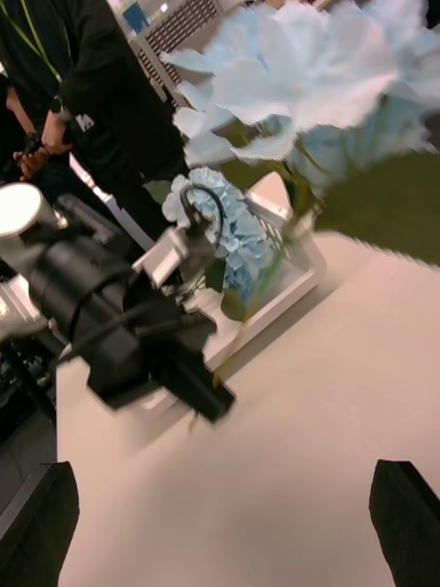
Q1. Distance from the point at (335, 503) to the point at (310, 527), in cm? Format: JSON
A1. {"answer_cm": 3.4}

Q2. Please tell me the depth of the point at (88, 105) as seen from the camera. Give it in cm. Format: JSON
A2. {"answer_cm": 117.3}

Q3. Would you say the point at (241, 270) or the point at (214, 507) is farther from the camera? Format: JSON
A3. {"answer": "point at (241, 270)"}

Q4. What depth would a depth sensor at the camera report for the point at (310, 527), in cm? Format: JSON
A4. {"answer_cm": 35.5}

